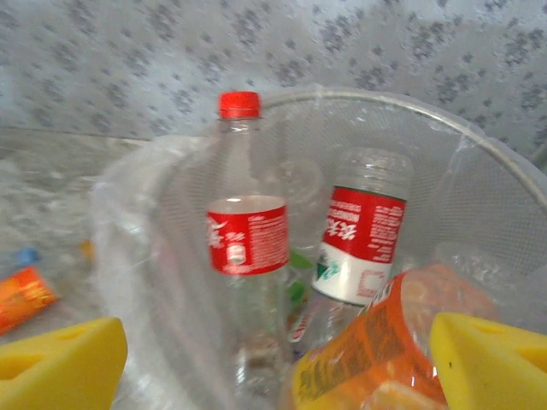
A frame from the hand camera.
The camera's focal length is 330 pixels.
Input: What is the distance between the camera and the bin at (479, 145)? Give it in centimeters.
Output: 24.9 centimeters
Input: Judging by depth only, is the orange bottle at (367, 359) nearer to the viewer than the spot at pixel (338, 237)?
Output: yes
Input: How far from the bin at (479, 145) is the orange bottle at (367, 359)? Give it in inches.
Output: 7.2 inches
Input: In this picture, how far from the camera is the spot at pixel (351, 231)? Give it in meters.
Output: 0.265 meters
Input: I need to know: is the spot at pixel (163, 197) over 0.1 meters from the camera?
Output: yes
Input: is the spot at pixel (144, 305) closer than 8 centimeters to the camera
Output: no
